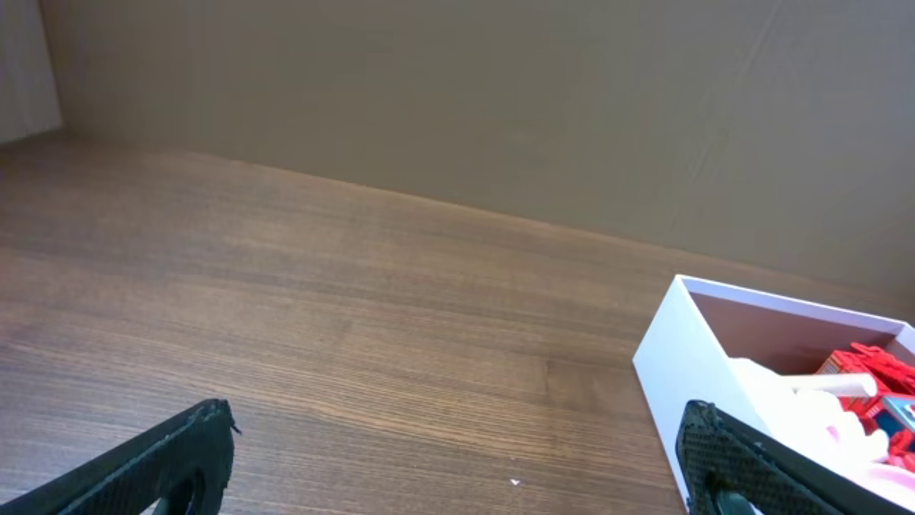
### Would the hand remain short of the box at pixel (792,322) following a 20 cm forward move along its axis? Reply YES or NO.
YES

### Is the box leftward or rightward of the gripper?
right

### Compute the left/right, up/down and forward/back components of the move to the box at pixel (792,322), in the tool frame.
26.9 cm to the right, 13.7 cm down, 23.9 cm forward

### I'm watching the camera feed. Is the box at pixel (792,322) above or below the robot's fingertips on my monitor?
above

